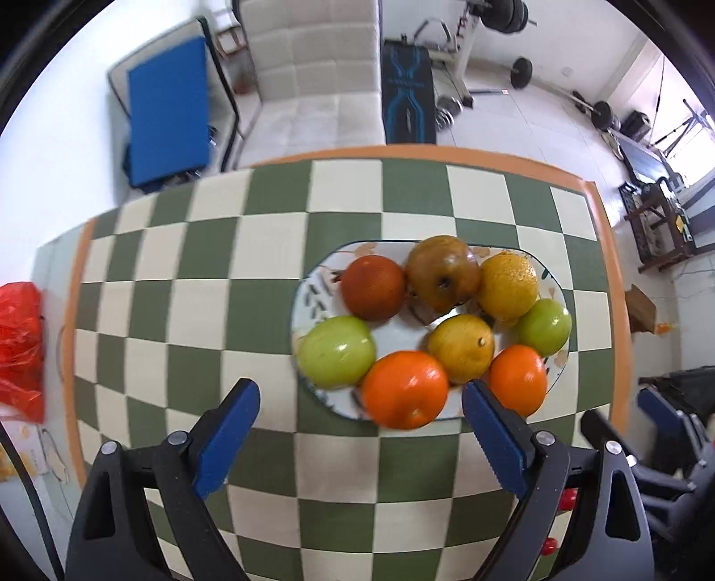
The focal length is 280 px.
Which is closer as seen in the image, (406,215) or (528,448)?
(528,448)

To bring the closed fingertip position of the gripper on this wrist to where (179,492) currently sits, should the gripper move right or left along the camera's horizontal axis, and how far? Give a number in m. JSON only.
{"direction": "left", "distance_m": 0.048}

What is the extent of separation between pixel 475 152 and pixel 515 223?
0.365 feet

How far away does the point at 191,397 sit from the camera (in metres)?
0.25

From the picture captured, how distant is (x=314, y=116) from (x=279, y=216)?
62.7 centimetres

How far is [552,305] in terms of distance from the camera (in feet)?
0.68

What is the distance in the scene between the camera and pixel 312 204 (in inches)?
11.24

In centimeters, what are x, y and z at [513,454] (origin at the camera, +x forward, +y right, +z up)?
(6.9, 5.0, -4.9)

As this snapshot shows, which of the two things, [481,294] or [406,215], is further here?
[406,215]

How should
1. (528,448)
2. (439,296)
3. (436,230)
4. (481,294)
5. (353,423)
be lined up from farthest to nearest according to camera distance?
(436,230) → (353,423) → (481,294) → (439,296) → (528,448)

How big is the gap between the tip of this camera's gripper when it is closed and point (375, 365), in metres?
0.07

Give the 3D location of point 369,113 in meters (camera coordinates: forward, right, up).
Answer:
(0.683, 0.030, 0.572)

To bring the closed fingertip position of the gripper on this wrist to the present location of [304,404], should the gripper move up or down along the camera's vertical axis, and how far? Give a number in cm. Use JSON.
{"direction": "down", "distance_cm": 6.1}

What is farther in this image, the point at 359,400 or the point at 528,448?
the point at 359,400

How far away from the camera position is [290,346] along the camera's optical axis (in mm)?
256

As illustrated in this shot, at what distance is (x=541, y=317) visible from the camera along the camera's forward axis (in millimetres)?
205

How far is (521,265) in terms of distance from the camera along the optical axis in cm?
20.3

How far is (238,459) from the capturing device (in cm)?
23.3

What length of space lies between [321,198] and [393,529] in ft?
1.22

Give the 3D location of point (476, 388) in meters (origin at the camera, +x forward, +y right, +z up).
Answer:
(0.103, 0.049, -0.035)

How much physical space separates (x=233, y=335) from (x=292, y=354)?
0.218 feet

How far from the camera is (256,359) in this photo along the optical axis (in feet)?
0.83

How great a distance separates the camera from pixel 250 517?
218mm

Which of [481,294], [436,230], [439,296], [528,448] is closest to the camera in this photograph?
[528,448]

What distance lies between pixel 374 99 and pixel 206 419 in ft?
3.04

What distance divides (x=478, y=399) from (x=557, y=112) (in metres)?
2.44

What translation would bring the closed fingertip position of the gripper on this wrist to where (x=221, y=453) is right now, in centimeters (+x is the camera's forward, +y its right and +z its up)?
(-5.5, -4.7, -1.6)
